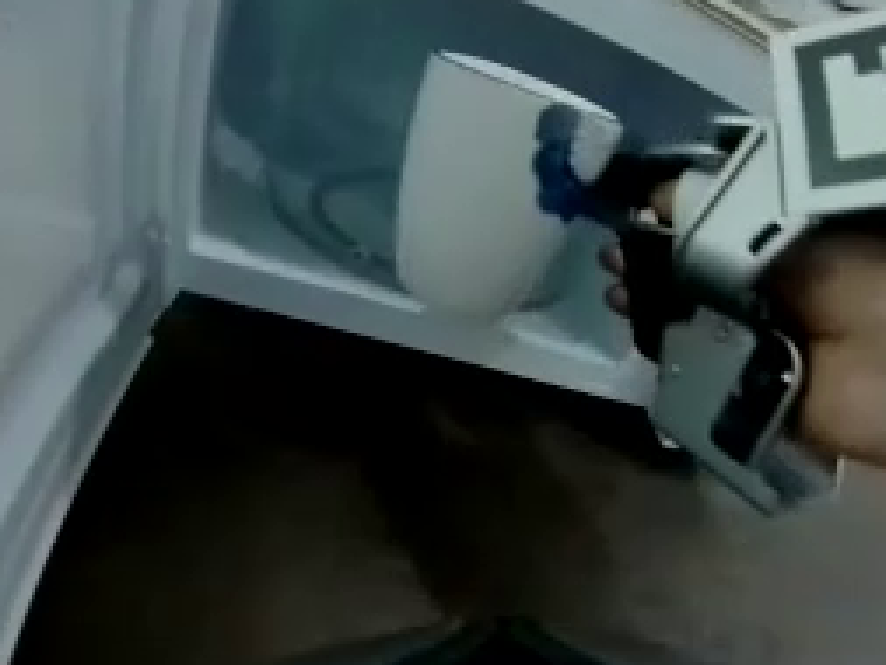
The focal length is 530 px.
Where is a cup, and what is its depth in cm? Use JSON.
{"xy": [478, 236], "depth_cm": 20.9}
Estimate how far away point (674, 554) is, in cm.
29.0
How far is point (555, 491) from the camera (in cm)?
28.8
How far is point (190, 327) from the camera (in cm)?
26.7
